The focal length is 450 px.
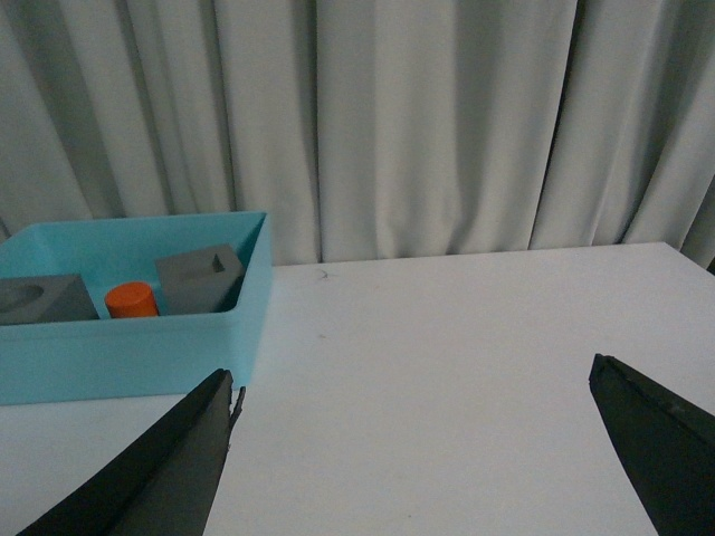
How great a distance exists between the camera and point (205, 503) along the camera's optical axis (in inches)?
3.38

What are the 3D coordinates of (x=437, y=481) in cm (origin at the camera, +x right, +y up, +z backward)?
(6.6, -17.2, -36.6)

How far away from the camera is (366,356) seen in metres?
0.498

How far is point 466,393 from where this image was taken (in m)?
0.447

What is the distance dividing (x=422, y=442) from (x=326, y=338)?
0.576ft

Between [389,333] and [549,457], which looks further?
[389,333]

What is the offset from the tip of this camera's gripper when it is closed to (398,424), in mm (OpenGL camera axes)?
(30, -120, -316)

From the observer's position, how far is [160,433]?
0.252ft

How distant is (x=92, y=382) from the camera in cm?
43.4

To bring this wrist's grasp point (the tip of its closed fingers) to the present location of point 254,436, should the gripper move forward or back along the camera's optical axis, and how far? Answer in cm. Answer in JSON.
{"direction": "forward", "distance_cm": 30.9}

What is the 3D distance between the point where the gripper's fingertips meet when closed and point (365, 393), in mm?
364

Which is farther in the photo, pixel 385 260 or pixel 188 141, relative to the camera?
pixel 385 260

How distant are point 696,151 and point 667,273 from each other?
0.168 metres

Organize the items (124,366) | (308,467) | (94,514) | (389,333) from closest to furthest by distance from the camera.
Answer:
(94,514) < (308,467) < (124,366) < (389,333)

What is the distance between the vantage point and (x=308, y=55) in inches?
20.76

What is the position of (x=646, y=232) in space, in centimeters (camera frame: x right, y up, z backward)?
(44.7, 6.3, -68.4)

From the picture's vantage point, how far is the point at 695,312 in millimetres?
548

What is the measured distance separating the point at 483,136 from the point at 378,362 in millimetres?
325

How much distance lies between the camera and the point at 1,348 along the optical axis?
0.399 meters

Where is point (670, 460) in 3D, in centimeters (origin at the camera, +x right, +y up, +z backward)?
(5.5, -3.3, -7.8)

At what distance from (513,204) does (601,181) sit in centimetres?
12.3

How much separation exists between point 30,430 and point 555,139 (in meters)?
0.683

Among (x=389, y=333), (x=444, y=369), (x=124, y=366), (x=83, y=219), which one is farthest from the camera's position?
(x=83, y=219)

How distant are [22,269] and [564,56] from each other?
704 mm

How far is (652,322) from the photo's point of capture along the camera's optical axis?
0.534 metres

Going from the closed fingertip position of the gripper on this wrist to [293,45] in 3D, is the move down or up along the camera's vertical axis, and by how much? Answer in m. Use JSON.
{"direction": "up", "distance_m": 0.288}

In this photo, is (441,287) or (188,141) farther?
(441,287)
